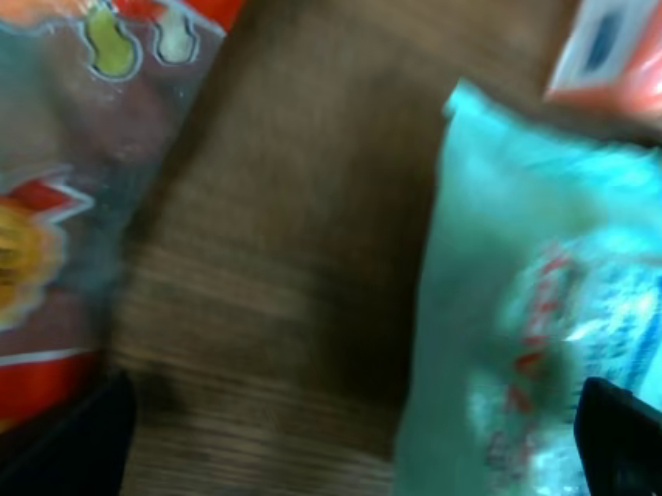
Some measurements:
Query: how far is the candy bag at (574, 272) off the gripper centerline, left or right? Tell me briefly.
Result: Just about 4.1 centimetres to the right.
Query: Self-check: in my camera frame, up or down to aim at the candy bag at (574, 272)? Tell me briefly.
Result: Up, in the camera frame.
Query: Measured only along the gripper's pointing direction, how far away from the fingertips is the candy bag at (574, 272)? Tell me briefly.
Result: About 0.9 centimetres along the axis.
